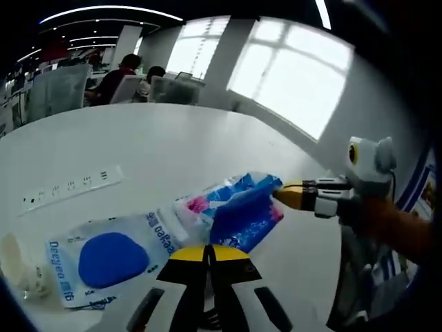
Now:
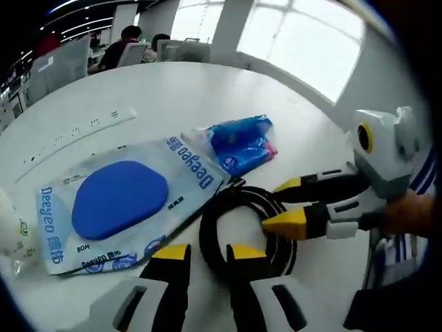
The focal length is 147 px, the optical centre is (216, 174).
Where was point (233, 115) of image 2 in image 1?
[207, 182]
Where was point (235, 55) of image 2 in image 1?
[225, 93]
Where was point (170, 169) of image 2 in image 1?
[149, 242]
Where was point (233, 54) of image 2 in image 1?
[223, 92]
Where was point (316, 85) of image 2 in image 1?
[301, 124]
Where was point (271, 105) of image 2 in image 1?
[247, 163]
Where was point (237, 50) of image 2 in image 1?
[227, 88]
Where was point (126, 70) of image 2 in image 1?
[118, 111]
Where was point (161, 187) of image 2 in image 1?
[143, 257]
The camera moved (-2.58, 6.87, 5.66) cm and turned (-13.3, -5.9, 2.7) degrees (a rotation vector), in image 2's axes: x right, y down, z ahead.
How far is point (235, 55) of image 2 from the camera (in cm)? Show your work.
Match in image 1: (225, 93)
Lens distortion: too large to triangulate
Depth ≈ 206.1 cm
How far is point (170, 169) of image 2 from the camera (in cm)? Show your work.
Match in image 1: (149, 242)
Lens distortion: too large to triangulate
Depth ≈ 16.8 cm
